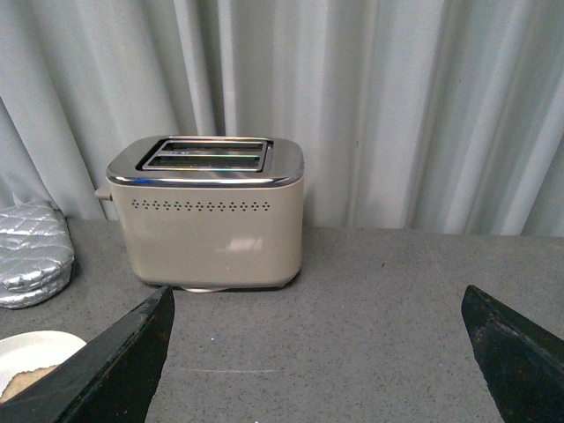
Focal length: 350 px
Query: If the gripper moves 0.1 m in the direction it points, is it still short of the toaster located at (210, 206), or not? Reply YES or NO.
Result: YES.
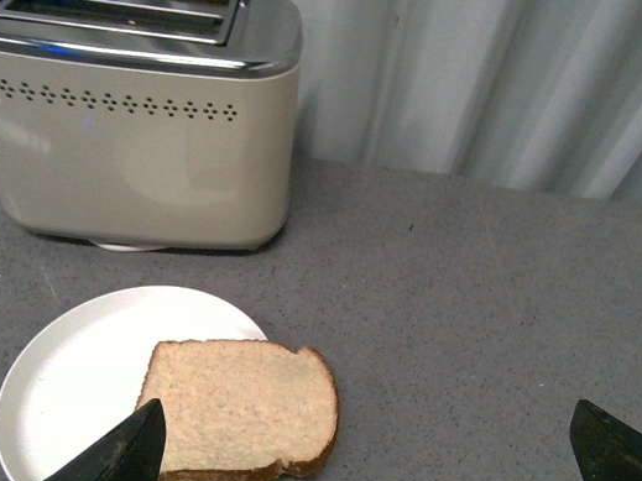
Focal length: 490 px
Query: If the gripper moves 0.1 m in the direction it points, is it still short of the toaster located at (129, 123), or not? Reply YES or NO.
Result: YES.
